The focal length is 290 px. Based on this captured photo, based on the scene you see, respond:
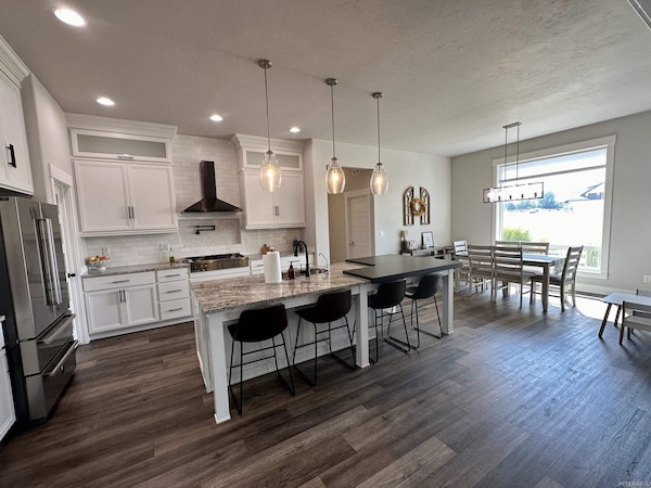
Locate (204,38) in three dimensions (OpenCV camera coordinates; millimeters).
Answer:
(-931, -1582, 2221)

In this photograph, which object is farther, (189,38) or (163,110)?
(163,110)

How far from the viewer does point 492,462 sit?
1.68 meters

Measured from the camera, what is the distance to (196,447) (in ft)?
6.14

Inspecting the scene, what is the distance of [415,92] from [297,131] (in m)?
1.90

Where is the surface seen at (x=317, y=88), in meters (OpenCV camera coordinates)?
(-0.09, -1.67, 3.11)

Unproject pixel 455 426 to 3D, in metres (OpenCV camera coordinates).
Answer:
(0.90, 1.26, 1.97)

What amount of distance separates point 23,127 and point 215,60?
6.18 ft

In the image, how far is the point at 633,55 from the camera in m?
2.71

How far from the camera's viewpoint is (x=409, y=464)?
1679 millimetres

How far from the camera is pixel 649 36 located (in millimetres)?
2408

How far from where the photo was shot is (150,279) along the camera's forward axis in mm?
3844

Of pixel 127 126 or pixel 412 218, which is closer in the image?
pixel 127 126

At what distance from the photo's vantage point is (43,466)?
1.73 metres

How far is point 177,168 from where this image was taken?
4528 mm

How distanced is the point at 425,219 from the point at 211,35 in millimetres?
5608

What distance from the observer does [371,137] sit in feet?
16.5

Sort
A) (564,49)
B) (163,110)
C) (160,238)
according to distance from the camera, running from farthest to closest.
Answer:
(160,238), (163,110), (564,49)

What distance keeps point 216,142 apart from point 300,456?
4.57 metres

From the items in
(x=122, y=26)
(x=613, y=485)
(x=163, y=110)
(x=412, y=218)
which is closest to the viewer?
(x=613, y=485)

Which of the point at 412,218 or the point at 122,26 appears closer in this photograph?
the point at 122,26

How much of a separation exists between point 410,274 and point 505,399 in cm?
125

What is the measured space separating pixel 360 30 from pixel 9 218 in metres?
2.85
